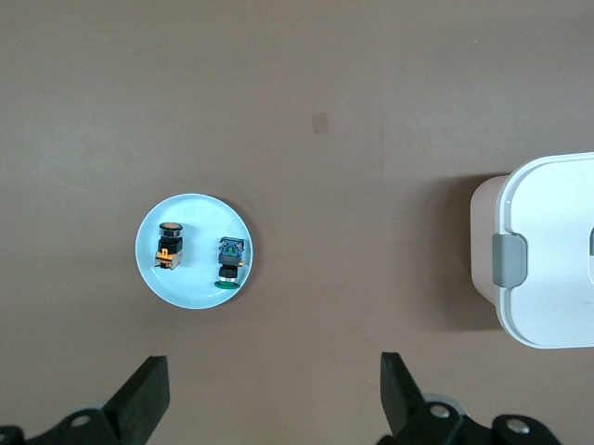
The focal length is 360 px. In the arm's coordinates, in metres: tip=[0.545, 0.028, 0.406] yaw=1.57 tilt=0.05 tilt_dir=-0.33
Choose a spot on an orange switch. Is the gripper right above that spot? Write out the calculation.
Orange switch: at (169, 247)
Going straight down, the gripper lands at: (297, 231)
Offset right in the image ≈ -0.194 m
Offset up in the image ≈ -0.016 m
Image right, in the arm's axes = (cos(yaw), sin(yaw)) = (cos(1.57), sin(1.57)) = (0.001, 1.000)
Image up, in the arm's axes = (-sin(yaw), cos(yaw)) = (-1.000, 0.001)
Move = offset right · image right + offset up · image up = -0.194 · (0.001, 1.000) + (-0.016) · (-1.000, 0.001) = (0.016, -0.194) m
Goal = tip + move = (0.545, 0.028) + (0.016, -0.194) = (0.561, -0.166) m
Distance to move = √(0.016² + (-0.194)²) = 0.195 m
Lined up (within 0.02 m)? 0.195 ≥ 0.02, so no
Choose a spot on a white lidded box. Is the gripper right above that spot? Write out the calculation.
White lidded box: at (548, 251)
Going straight down, the gripper lands at: (297, 231)
Offset right in the image ≈ 0.300 m
Offset up in the image ≈ -0.007 m
Image right, in the arm's axes = (cos(yaw), sin(yaw)) = (cos(1.57), sin(1.57)) = (0.001, 1.000)
Image up, in the arm's axes = (-sin(yaw), cos(yaw)) = (-1.000, 0.001)
Move = offset right · image right + offset up · image up = 0.300 · (0.001, 1.000) + (-0.007) · (-1.000, 0.001) = (0.007, 0.300) m
Goal = tip + move = (0.545, 0.028) + (0.007, 0.300) = (0.552, 0.328) m
Distance to move = √(0.007² + 0.300²) = 0.300 m
Lined up (within 0.02 m)? 0.300 ≥ 0.02, so no
